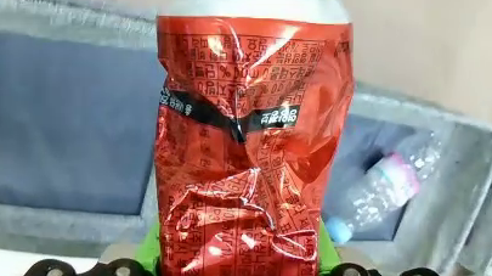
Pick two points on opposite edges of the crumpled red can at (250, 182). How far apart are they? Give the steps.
Actual span ≈ 4.2 cm
Endpoints: (156, 181), (325, 184)
Apparent span = √((325 − 156)² + (184 − 181)²) = 169 px
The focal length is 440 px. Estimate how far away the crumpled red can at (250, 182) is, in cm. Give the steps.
Distance from the camera = focal length × actual span ÷ apparent span = 440 × 4.2 ÷ 169 = 10.9 cm
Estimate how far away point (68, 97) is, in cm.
37.5
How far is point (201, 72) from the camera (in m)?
0.10
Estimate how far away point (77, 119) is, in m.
0.38
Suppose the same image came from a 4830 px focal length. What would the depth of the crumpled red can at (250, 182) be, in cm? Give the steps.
Distance from the camera = focal length × actual span ÷ apparent span = 4830 × 4.2 ÷ 169 = 120.0 cm
